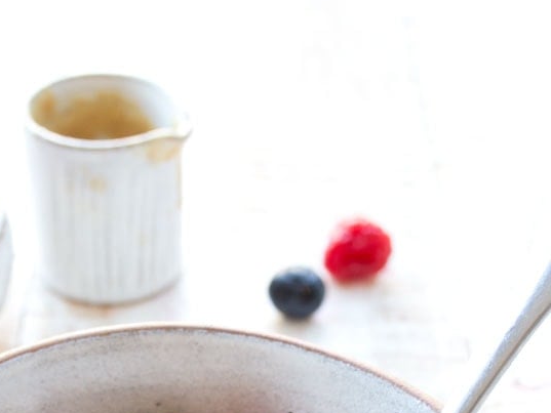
What's the z-distance of the white ceramic pitcher from the camera? Reply in plain English. Along the camera's viewing axis, the white ceramic pitcher is 41.1 centimetres out.
What's the z-distance of pixel [253, 68] from the camera? Reply in plain English. Along the camera's viewing axis, pixel [253, 68] is 52.9 centimetres out.
What's the z-distance of pixel [117, 199] from the camera? Reply in plain English. Along the camera's viewing axis, pixel [117, 199] is 41.5 centimetres out.
What's the z-distance of pixel [389, 198] from the camera? Reply in plain English. Along the camera's viewing axis, pixel [389, 198] is 46.0 centimetres out.
